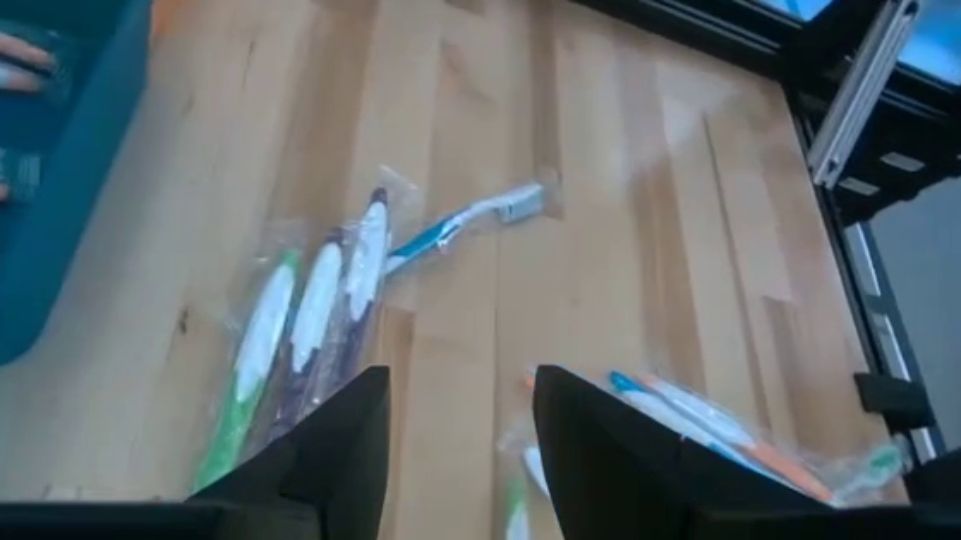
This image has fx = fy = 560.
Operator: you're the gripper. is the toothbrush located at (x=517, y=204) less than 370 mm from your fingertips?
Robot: Yep.
